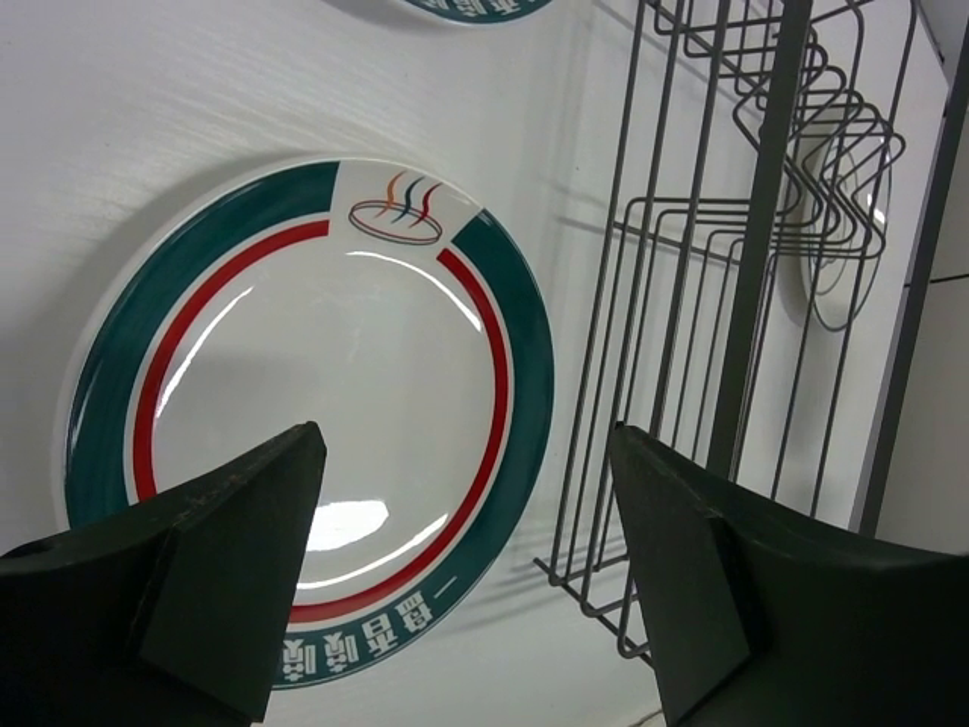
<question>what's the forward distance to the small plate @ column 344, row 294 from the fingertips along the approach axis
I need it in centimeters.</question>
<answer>Roughly 8.5 centimetres.</answer>
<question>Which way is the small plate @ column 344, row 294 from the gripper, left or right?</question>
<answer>Left.</answer>
